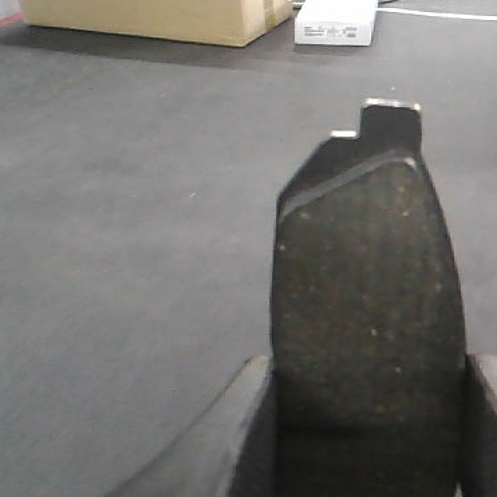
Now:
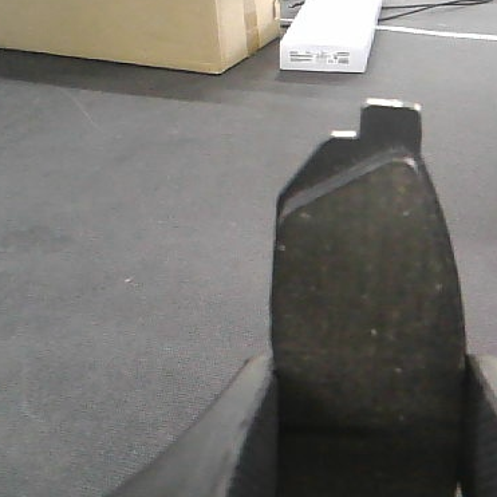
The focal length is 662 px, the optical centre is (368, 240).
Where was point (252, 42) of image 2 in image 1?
[269, 20]
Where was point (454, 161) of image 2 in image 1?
[451, 112]
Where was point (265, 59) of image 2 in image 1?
[282, 34]
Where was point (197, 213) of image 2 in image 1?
[240, 150]
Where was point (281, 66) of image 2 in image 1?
[296, 40]
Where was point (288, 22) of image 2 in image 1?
[299, 5]
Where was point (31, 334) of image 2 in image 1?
[124, 229]
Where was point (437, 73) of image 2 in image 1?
[433, 46]
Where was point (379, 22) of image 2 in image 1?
[380, 4]
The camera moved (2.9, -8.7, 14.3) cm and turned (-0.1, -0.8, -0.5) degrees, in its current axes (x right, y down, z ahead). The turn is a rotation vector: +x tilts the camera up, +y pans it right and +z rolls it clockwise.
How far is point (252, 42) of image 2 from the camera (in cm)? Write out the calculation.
Same point in image 1: (269, 20)
Lens distortion: small
Corrected for the turn = (269, 20) rotated by (0.1, 0.8, 0.5) degrees = (280, 18)
Shift in x = 280 - 252 = 28 px
Pixels from centre = 280 - 368 = -88 px
Depth = (focal length * move right - pixels from centre * move ahead) / shift = (662 * 2.9 - (-88) * 14.3) / 28 = (1919.8 - (-1258.4)) / 28 = 3178.2 / 28 = 113.5 cm
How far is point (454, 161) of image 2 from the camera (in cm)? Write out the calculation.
Same point in image 1: (451, 112)
Lens distortion: small
Corrected for the turn = (451, 112) rotated by (0.1, 0.8, 0.5) degrees = (462, 111)
Shift in y = 111 - 161 = -50 px
Pixels from centre = 111 - 240 = -129 px
Depth = (focal length * move down - pixels from centre * move ahead) / shift = (662 * (-8.7) - (-129) * 14.3) / (-50) = (-5759.4 - (-1844.7)) / (-50) = -3914.7 / (-50) = 78.3 cm
